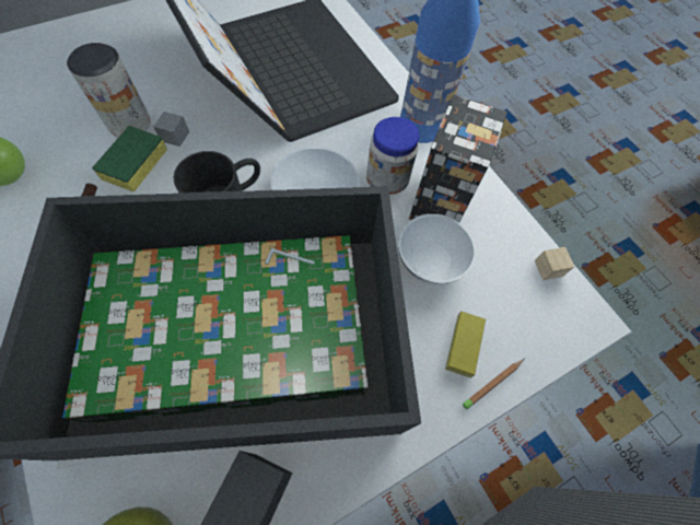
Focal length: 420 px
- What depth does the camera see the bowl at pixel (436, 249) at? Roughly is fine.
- It's roughly 58 cm from the lens.
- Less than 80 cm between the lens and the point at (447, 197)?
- Yes
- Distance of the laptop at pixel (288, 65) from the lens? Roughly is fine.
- It's about 73 cm away.
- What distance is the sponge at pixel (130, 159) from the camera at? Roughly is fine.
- Roughly 60 cm.
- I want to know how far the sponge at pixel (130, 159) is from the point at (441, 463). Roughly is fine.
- The distance is about 97 cm.
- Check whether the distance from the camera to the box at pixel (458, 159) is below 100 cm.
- Yes
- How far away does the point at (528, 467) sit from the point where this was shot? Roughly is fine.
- I'd estimate 106 cm.
